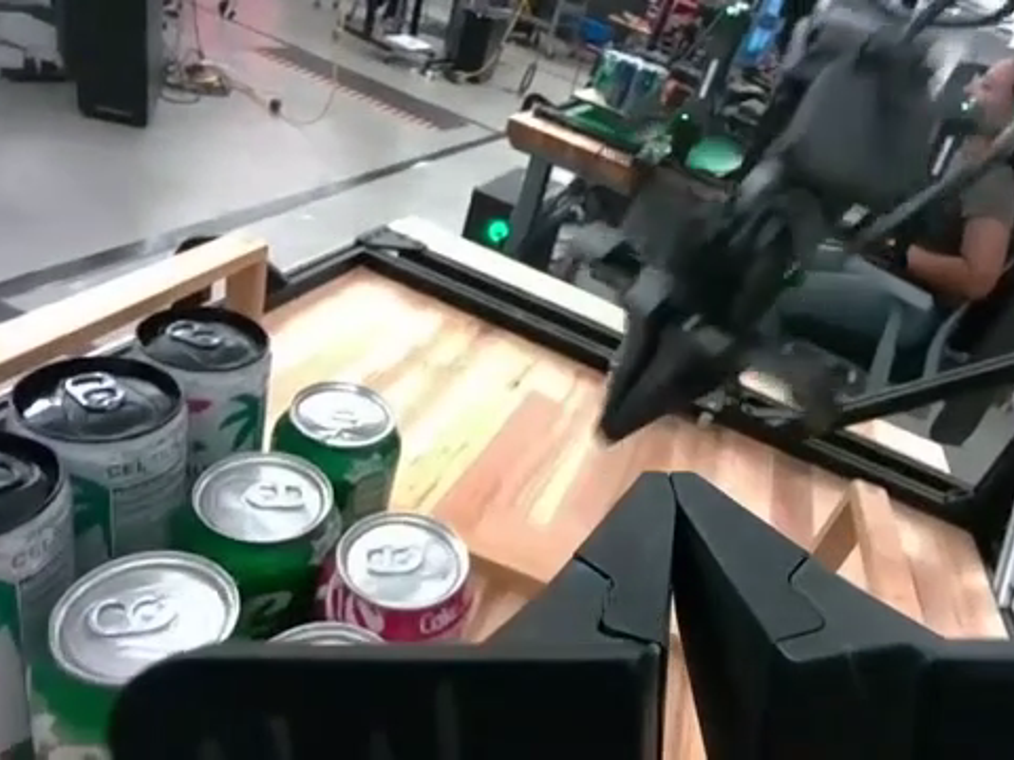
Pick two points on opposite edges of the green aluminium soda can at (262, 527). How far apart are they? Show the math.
True size ≈ 7.1 cm
Endpoints: (217, 465), (312, 597)
Size in pixels = √((312 − 217)² + (597 − 465)²) = 163 px
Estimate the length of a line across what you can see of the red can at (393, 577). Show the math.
True size ≈ 5.7 cm
Endpoints: (324, 577), (467, 577)
Size in pixels = 467 − 324 = 143 px
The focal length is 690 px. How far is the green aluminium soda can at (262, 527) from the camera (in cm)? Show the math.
Distance = focal length × true size / size in pixels = 690 × 7.1 / 163 = 30.1 cm
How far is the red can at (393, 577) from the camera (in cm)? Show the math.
Distance = focal length × true size / size in pixels = 690 × 5.7 / 143 = 27.5 cm
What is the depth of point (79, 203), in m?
2.282
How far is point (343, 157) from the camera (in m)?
3.380
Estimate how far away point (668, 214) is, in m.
0.334
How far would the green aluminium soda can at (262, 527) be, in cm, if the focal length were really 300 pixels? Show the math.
Distance = focal length × true size / size in pixels = 300 × 7.1 / 163 = 13.1 cm
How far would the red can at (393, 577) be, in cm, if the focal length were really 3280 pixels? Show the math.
Distance = focal length × true size / size in pixels = 3280 × 5.7 / 143 = 130.7 cm
